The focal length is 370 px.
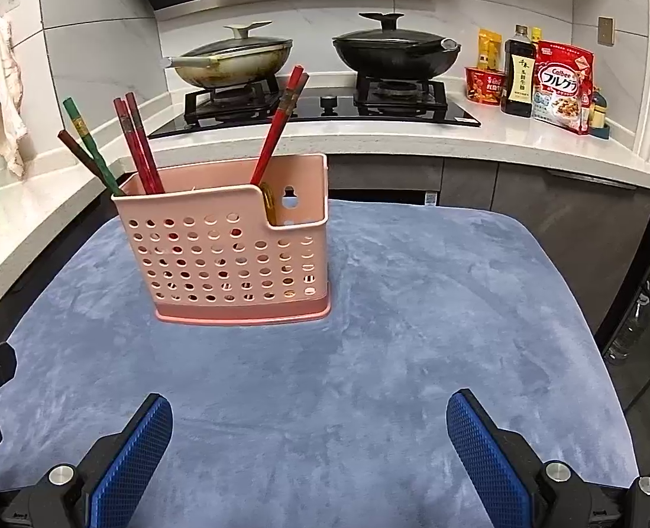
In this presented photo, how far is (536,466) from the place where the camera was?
0.235ft

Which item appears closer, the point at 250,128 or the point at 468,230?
the point at 468,230

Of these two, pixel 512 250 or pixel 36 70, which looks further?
pixel 36 70

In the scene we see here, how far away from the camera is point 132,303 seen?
38.2 centimetres

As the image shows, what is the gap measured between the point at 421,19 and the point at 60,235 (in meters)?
1.17

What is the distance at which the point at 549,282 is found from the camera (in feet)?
1.28

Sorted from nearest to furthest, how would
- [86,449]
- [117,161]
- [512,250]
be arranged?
[86,449] < [512,250] < [117,161]

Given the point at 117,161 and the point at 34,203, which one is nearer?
the point at 34,203

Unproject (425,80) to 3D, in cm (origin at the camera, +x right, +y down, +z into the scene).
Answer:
(25.2, -46.4, 81.4)

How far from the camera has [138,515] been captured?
193 millimetres

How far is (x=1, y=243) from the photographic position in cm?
42.9

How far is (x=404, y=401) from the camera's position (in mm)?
278

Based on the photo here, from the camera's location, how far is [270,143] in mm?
286

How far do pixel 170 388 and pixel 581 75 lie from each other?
1.14 metres

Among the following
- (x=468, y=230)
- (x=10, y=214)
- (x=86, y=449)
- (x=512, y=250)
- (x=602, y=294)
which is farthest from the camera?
(x=602, y=294)

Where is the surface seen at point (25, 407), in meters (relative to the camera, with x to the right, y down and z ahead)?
(-0.302, 0.136, 0.256)

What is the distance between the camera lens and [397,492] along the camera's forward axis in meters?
0.21

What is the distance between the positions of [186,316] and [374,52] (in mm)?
707

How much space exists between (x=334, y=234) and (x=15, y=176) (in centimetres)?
88.6

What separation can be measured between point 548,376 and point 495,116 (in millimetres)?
772

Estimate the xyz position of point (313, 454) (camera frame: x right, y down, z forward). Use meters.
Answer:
(-0.008, 0.139, 0.243)

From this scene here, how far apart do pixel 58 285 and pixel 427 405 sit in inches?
19.22

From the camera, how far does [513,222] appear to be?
1.668 feet
